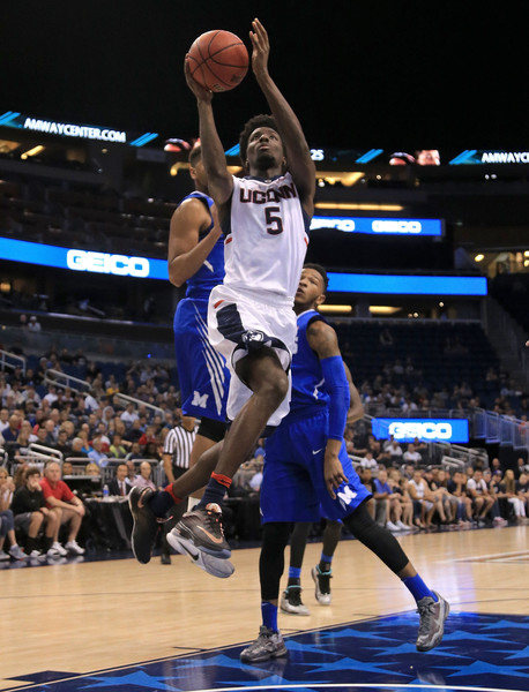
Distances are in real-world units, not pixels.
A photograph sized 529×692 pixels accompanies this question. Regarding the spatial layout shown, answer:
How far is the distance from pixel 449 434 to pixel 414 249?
13836 mm

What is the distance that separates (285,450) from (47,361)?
61.6 feet

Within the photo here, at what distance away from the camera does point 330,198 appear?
4175 cm

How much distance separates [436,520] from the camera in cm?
1906

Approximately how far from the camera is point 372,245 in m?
40.3

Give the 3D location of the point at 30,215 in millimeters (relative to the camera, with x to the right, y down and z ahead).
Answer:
(-7808, -4376, 30672)

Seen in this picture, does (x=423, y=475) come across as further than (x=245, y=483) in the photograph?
Yes

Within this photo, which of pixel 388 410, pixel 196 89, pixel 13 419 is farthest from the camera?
pixel 388 410

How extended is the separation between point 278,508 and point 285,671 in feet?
3.62

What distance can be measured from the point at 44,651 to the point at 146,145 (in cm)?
3469

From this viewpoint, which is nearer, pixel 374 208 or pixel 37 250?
pixel 37 250

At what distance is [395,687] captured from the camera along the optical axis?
11.8 ft

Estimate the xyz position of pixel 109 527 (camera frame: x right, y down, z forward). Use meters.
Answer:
(-2.07, 2.43, 12.26)

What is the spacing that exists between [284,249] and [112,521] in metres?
8.63

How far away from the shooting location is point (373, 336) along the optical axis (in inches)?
1468

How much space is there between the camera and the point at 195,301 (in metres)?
5.29

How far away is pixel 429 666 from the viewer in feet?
13.5

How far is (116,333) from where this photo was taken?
33031 mm

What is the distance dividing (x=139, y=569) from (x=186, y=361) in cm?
508

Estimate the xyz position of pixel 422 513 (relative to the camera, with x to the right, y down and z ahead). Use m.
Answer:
(3.13, 3.34, 18.25)

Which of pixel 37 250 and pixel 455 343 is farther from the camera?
pixel 455 343

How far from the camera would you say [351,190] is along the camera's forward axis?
42000mm

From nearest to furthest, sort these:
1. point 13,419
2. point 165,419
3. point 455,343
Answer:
point 13,419 → point 165,419 → point 455,343
